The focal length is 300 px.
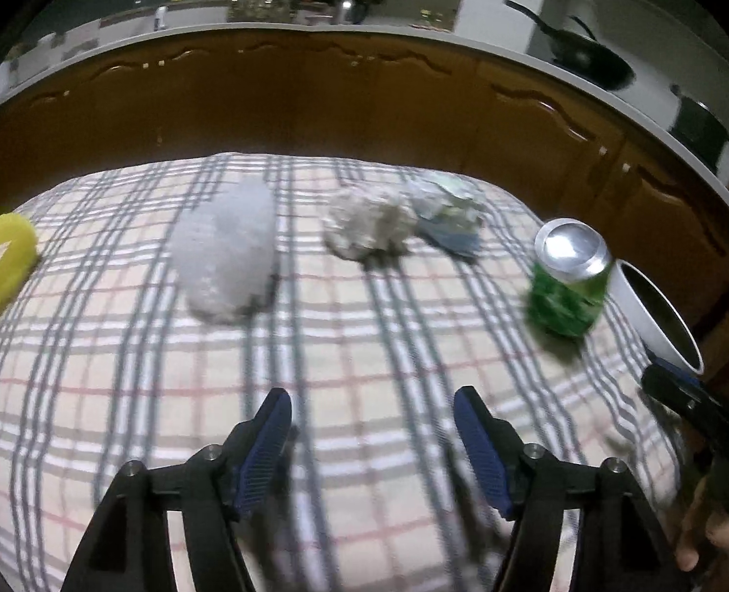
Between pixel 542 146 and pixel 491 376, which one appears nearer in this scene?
pixel 491 376

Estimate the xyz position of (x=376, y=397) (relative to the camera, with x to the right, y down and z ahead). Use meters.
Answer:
(0.006, 0.054, 0.161)

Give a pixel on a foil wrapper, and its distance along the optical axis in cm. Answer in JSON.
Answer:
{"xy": [449, 214], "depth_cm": 24.3}

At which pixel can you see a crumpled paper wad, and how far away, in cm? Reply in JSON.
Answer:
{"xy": [368, 222], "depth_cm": 21.5}

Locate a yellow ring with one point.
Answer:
(1,261)

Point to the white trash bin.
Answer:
(657, 317)

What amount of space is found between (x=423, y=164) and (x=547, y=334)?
0.894 metres

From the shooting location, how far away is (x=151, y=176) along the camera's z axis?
0.952 feet

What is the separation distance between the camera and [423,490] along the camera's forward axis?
0.420 feet

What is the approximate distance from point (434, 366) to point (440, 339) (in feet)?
0.077

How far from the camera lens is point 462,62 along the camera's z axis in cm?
69.6

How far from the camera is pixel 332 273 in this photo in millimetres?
224

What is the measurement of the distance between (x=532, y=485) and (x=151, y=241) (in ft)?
0.939

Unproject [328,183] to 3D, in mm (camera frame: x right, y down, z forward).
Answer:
(-39, -122, 323)

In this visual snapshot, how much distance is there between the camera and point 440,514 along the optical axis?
0.119 meters

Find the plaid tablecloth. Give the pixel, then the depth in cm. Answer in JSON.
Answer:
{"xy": [349, 351], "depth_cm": 17.8}

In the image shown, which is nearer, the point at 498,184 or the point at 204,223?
the point at 204,223

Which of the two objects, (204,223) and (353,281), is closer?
(204,223)

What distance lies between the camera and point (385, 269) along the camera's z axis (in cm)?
23.8

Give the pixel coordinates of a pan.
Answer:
(589,62)

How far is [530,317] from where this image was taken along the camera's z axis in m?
0.230

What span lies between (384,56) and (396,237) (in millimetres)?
1029

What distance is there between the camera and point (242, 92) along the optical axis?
3.196 feet
